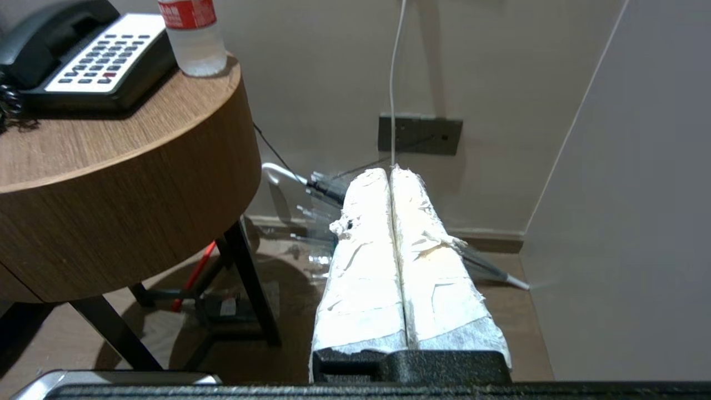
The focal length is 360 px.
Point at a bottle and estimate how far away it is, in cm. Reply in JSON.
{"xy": [206, 57], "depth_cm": 45.3}
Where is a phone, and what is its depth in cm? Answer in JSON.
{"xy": [87, 59], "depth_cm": 40.9}
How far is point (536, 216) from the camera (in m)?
0.847
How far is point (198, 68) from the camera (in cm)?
45.7
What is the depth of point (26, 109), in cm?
37.9
